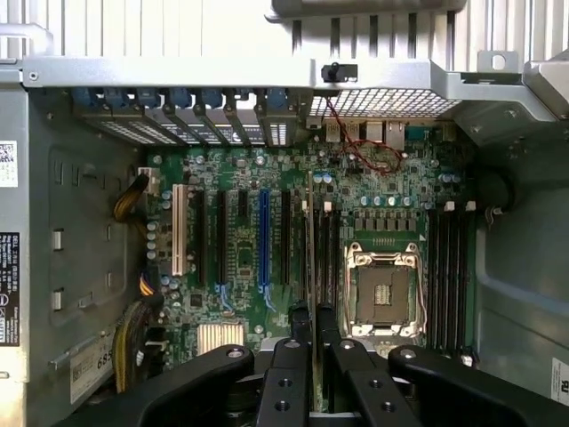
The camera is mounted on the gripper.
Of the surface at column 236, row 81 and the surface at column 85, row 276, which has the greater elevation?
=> surface at column 236, row 81
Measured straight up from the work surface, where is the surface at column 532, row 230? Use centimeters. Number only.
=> 7.2
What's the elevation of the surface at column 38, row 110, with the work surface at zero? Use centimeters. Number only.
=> 14.4
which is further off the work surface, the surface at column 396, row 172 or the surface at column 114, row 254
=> surface at column 114, row 254
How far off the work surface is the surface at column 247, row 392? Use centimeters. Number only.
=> 23.3
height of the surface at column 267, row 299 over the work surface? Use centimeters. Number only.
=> 0.0
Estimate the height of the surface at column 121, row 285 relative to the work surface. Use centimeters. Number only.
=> 2.7
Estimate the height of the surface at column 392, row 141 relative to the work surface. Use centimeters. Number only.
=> 3.7
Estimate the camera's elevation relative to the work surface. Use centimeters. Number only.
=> 33.8
